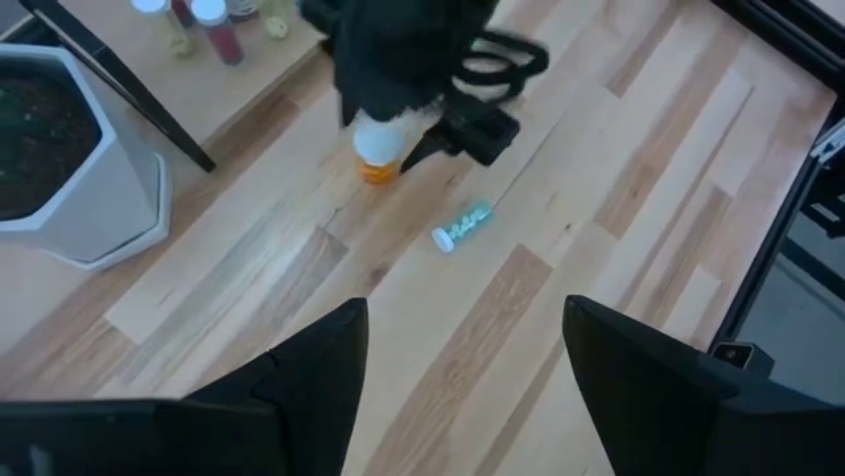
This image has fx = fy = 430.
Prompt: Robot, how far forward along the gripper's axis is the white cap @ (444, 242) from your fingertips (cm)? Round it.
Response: 30

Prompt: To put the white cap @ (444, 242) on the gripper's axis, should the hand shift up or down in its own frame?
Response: down

